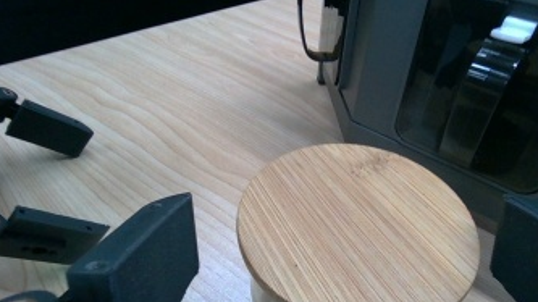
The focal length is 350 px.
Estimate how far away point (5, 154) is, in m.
0.236
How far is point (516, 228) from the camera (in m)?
0.087
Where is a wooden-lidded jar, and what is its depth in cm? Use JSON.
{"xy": [359, 246], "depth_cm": 9.1}
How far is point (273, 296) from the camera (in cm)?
8.2
